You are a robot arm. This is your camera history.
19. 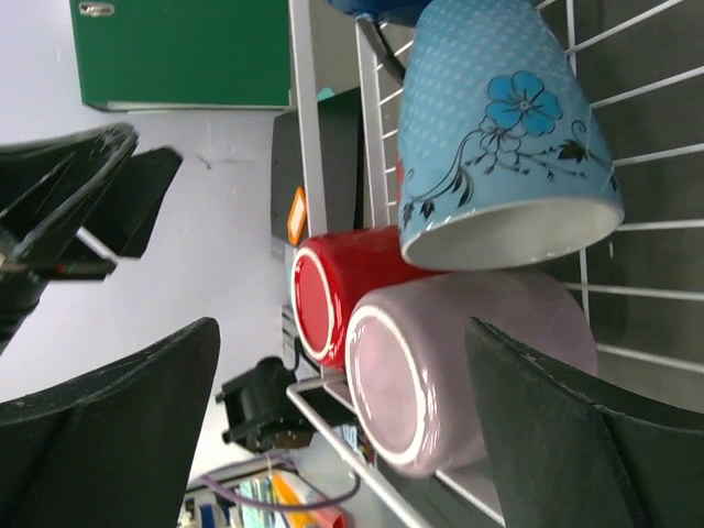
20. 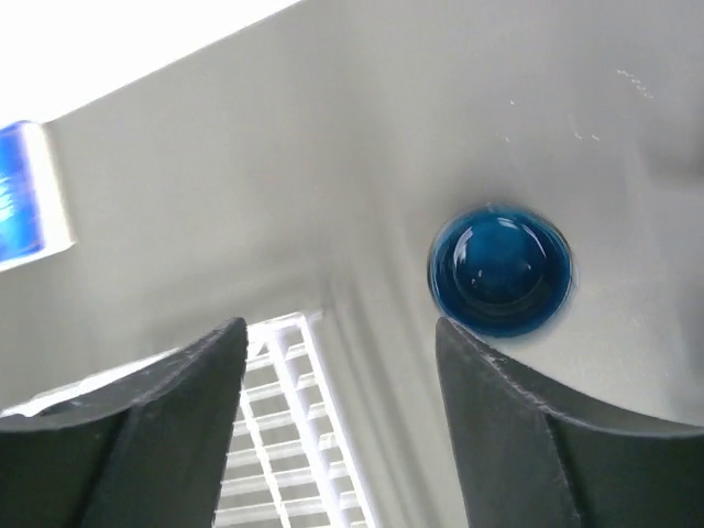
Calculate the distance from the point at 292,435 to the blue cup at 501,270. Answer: 25.8 cm
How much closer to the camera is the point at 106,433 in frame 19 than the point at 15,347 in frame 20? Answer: 47.4 cm
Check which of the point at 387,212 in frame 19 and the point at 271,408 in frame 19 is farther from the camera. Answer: The point at 271,408 in frame 19
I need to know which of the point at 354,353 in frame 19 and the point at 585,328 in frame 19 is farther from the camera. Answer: The point at 354,353 in frame 19
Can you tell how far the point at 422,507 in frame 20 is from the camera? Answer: 39.1 cm
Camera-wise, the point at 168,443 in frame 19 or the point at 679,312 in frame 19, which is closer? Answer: The point at 168,443 in frame 19
